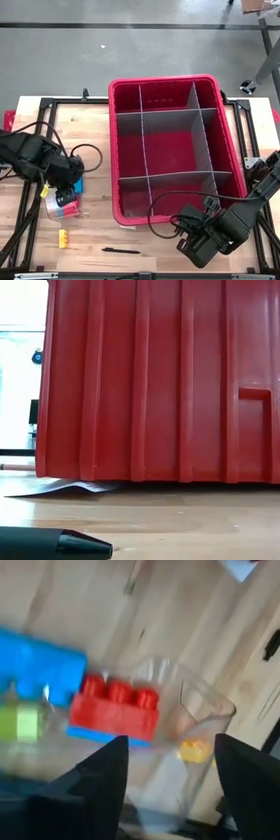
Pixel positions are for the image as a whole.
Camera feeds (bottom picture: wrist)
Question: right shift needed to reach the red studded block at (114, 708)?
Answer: no

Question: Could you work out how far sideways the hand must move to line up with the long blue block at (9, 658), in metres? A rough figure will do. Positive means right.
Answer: -0.14

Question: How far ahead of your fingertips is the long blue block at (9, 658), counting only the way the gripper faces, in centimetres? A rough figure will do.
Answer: 14

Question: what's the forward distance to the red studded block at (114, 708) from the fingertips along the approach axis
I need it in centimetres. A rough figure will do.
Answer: 16

